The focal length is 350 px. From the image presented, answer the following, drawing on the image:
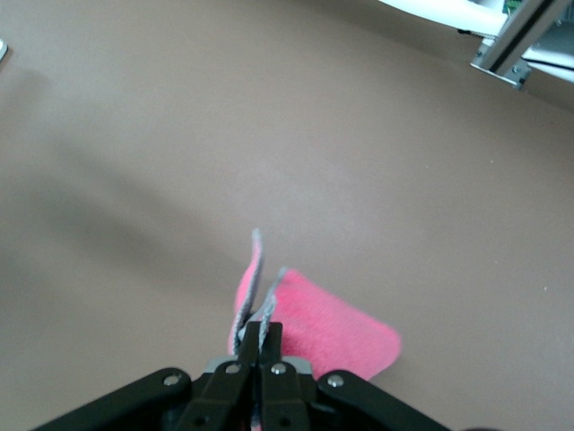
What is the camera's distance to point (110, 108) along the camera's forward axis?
57.0 centimetres

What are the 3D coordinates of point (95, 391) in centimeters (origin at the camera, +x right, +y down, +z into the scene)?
(-27.7, 24.9, 49.1)

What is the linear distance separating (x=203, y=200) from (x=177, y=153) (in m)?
0.089

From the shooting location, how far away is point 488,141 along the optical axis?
0.496 metres

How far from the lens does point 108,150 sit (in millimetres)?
557

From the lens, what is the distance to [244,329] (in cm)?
15.4

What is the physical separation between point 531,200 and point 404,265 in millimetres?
198

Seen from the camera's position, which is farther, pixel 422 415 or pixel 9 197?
pixel 9 197

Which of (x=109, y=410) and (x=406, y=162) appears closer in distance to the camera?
(x=109, y=410)

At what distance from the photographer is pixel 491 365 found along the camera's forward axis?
1.458 ft

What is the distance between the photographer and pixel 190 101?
1.827ft

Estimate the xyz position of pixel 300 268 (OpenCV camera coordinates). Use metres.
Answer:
(0.015, 0.072, 0.492)

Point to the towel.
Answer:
(337, 330)

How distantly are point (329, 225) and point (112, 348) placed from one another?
0.361 meters

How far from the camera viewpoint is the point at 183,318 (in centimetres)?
49.7

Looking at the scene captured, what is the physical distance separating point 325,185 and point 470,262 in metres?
0.226

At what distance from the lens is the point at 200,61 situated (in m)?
0.568

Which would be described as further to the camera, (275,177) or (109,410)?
(275,177)
